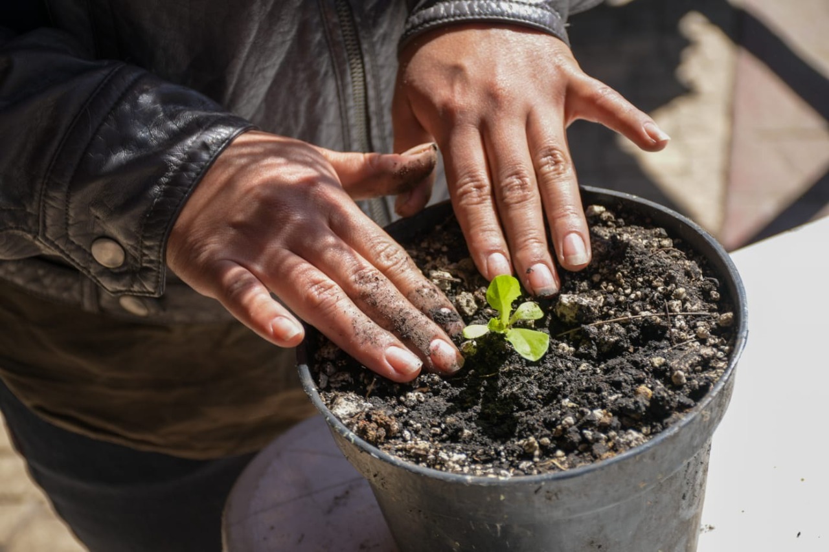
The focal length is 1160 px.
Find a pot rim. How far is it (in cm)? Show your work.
Position in the image: (598, 464)
Opposite edges: (366, 451), (747, 305)
Size in the image = sqrt((747 - 366)^2 + (451 - 305)^2) = 408 px
Physical size ≈ 26.0 cm
Depth = focal length * physical size / size in the image = 1160 * 26.0 / 408 = 73.9 cm
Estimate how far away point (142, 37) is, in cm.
97.2
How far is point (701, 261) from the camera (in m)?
0.845
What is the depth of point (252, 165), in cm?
88.4
